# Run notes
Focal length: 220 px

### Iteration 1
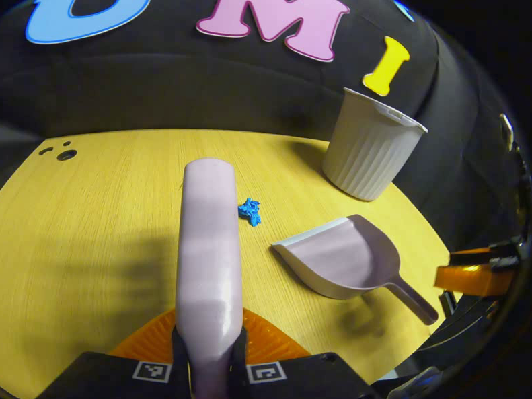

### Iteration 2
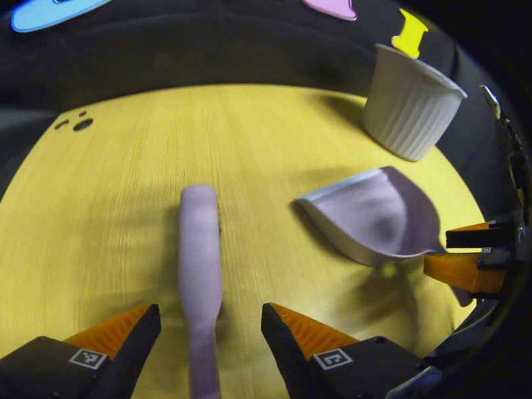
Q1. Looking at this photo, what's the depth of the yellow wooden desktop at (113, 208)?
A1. 23 centimeters

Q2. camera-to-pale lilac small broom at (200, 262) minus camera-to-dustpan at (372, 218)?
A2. -12 centimeters

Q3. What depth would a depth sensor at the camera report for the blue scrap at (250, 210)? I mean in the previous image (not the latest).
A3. 34 centimeters

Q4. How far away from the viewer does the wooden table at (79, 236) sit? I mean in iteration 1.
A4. 22 centimeters

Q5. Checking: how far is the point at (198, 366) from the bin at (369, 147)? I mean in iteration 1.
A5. 47 centimeters

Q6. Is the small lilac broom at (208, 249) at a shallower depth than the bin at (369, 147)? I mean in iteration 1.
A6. Yes

